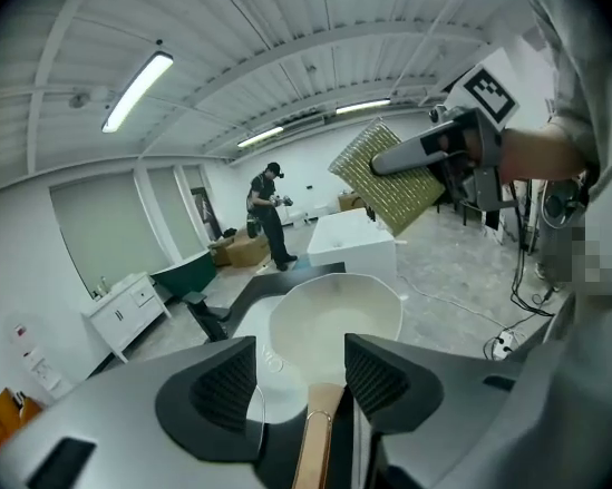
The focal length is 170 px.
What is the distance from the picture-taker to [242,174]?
492.4cm

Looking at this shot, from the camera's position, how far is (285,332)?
0.370 metres

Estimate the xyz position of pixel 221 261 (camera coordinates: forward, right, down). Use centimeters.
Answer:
(338.5, -182.1, 34.4)

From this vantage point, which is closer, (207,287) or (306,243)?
(207,287)

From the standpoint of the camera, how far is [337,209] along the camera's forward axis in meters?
4.896

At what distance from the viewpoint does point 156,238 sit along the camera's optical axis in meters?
2.552

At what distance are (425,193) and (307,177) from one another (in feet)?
16.060

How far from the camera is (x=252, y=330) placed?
1.753ft

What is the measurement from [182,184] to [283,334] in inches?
163.95

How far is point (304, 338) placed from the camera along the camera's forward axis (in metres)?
0.384

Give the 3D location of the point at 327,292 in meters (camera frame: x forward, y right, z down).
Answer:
(0.470, 0.061, 0.138)

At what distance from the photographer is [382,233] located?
56.52 inches

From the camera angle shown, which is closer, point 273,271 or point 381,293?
point 381,293

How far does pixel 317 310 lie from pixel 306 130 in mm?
4730

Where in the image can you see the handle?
[313, 453]

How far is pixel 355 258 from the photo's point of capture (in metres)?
1.391

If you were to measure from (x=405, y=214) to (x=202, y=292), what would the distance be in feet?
10.382

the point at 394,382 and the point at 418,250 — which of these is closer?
the point at 394,382
